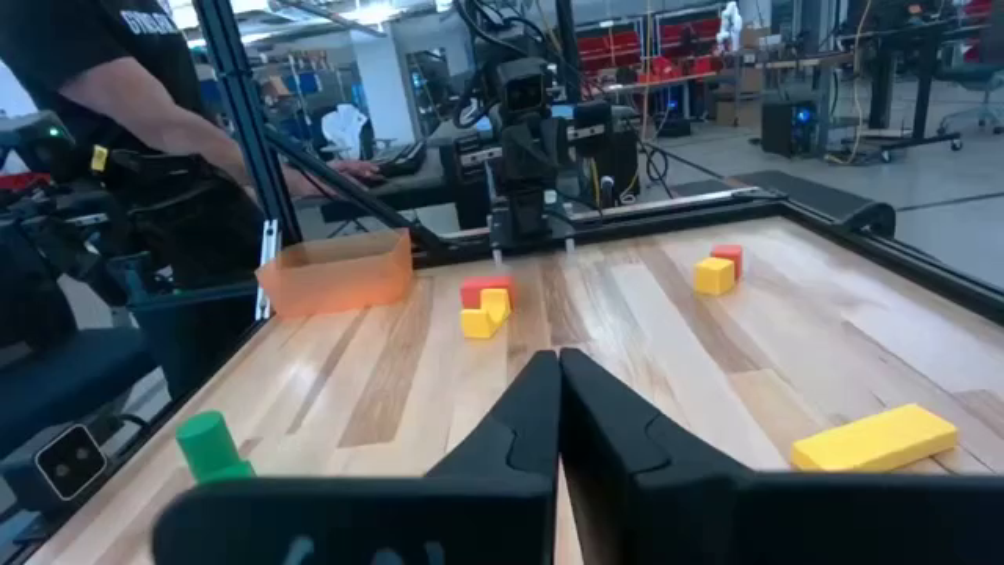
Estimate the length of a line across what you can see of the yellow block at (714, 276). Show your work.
Actual size ~ 4.0 cm
Opposite edges: (695, 276), (734, 276)
Size in the image = 734 - 695 = 39 px
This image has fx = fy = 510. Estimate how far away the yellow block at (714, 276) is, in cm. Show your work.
Distance from the camera = focal length * actual size / size in the image = 510 * 4.0 / 39 = 52.3 cm
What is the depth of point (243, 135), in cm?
68.4
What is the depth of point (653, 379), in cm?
41.5
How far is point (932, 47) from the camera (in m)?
3.86
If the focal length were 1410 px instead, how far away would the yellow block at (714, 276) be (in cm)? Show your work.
Distance from the camera = focal length * actual size / size in the image = 1410 * 4.0 / 39 = 144.6 cm
